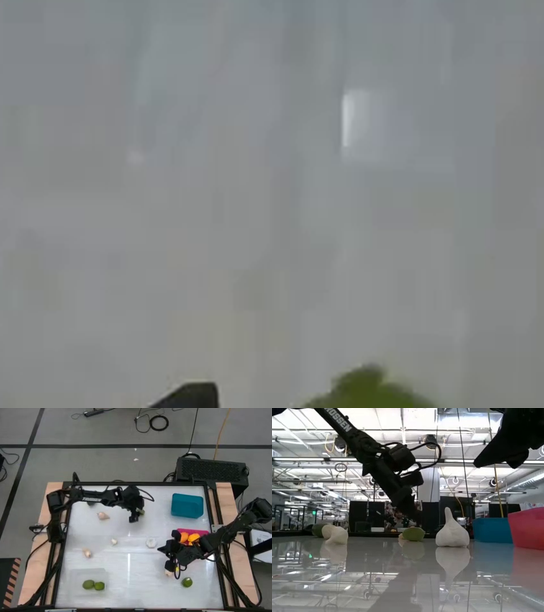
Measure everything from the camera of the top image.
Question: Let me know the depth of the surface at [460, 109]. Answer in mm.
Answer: The depth is 173 mm.

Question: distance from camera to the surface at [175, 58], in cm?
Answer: Depth: 18.9 cm.

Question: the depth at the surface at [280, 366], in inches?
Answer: The camera is 6.2 in from the surface at [280, 366].

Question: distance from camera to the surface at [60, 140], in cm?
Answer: Around 18.4 cm.

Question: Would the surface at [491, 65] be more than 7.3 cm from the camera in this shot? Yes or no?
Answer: Yes.

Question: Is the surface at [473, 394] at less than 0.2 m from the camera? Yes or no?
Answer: Yes.

